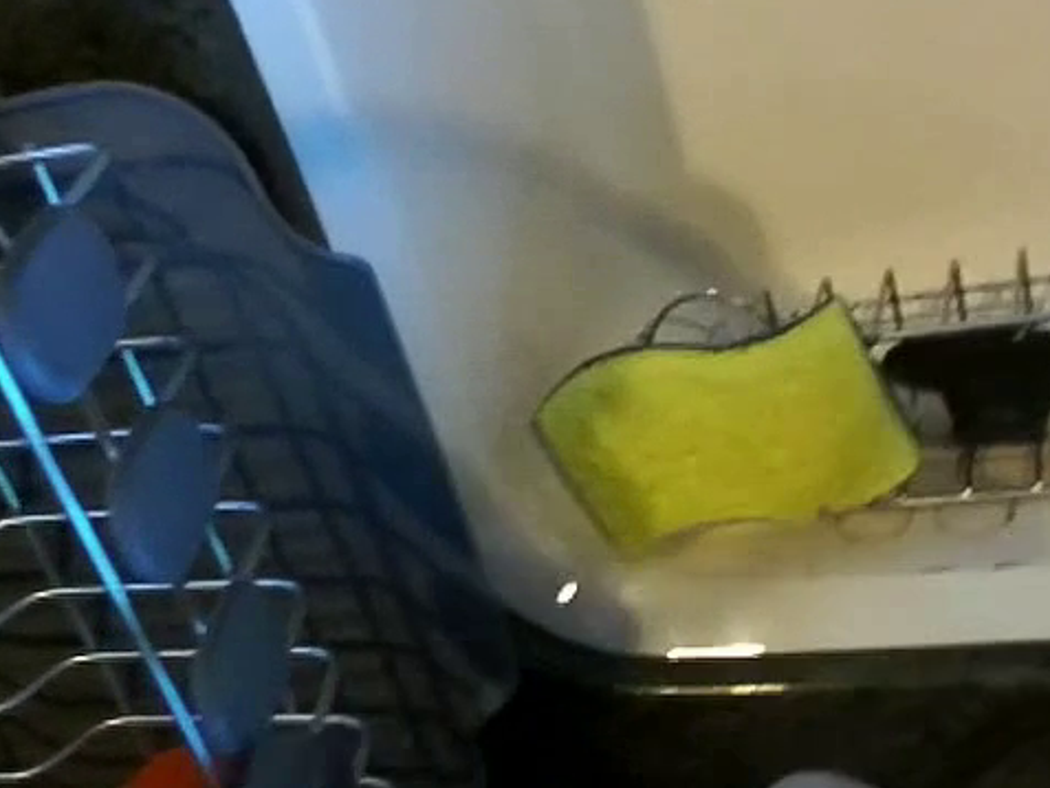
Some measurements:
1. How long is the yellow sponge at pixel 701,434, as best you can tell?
It comes to about 12.1 centimetres.
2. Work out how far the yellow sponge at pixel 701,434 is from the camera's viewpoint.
56.9 centimetres from the camera.
